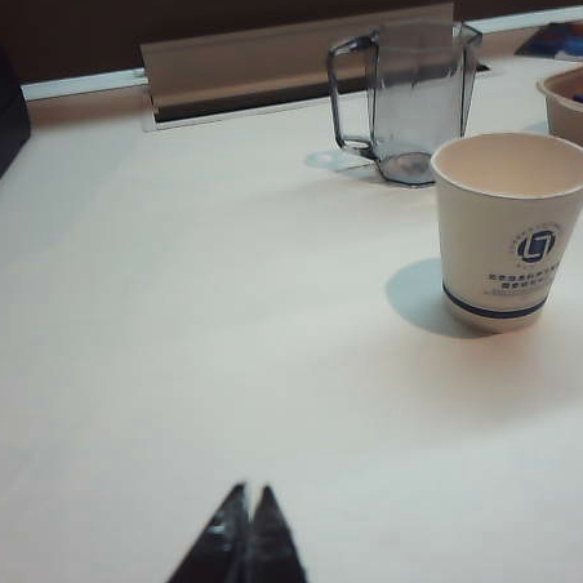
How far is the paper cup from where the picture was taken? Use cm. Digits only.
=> 27.2
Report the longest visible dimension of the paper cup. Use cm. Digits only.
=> 10.1
